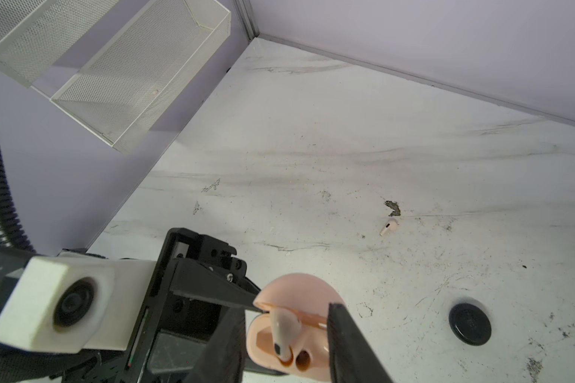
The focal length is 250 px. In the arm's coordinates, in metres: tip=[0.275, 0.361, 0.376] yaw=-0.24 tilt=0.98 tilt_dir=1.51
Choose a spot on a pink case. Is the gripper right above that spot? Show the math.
Pink case: pixel (302, 368)
Going straight down, the gripper lands at: (339, 322)
Offset right in the image ≈ 0.000 m
Offset up in the image ≈ -0.018 m
Image right, in the arm's axes = (cos(yaw), sin(yaw)) = (cos(-0.24), sin(-0.24)) = (0.971, -0.238)
Image up, in the arm's axes = (-sin(yaw), cos(yaw)) = (0.238, 0.971)
Move = offset right * image right + offset up * image up = 0.000 * (0.971, -0.238) + (-0.018) * (0.238, 0.971) = (-0.004, -0.017) m
Goal = tip + move = (0.275, 0.361) + (-0.004, -0.017) = (0.271, 0.344) m
Length of the move = sqrt((-0.004)^2 + (-0.017)^2) = 0.017 m
Lined up (within 0.02 m)? 0.017 < 0.02, so yes
